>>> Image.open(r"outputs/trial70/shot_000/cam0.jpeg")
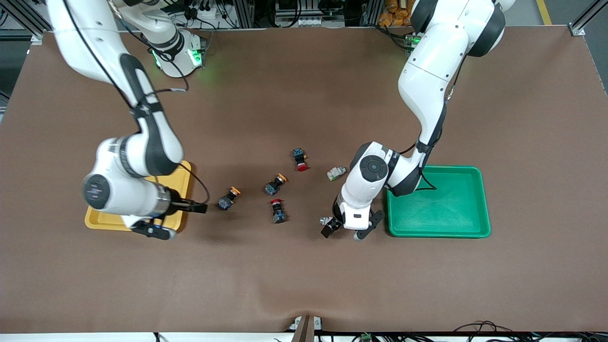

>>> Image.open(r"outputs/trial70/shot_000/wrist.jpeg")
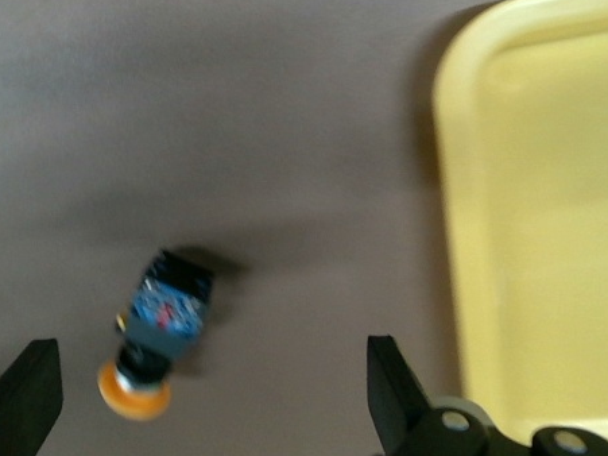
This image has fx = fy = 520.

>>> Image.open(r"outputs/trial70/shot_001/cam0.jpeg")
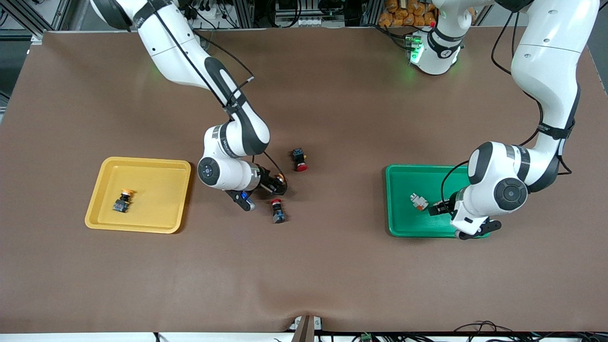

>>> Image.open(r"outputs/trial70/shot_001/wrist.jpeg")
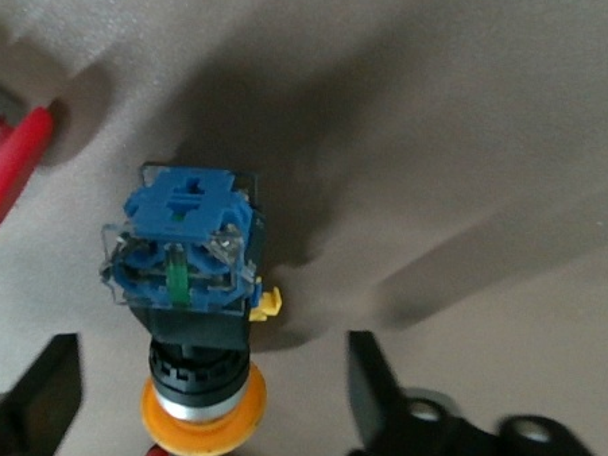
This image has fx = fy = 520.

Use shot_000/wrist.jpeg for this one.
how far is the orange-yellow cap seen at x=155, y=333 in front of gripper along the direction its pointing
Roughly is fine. 0.09 m.
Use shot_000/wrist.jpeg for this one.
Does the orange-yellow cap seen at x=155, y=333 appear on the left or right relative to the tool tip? Left.
